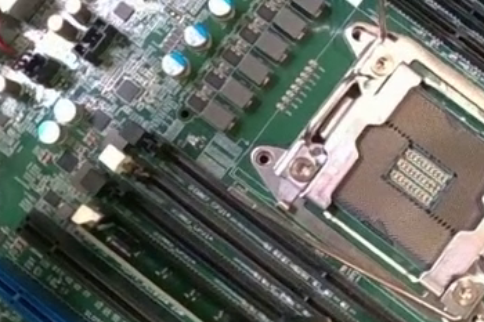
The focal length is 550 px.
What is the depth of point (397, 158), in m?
0.193
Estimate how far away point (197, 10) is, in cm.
19.9
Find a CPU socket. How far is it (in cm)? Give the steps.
Location: (410, 152)
Edges: (352, 265), (482, 88)
Size in the image = √((482 - 352)² + (265 - 88)²) = 220 px
Real size ≈ 7.8 cm
Depth = focal length × real size / size in the image = 550 × 7.8 / 220 = 19.5 cm
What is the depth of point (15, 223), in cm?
19.6
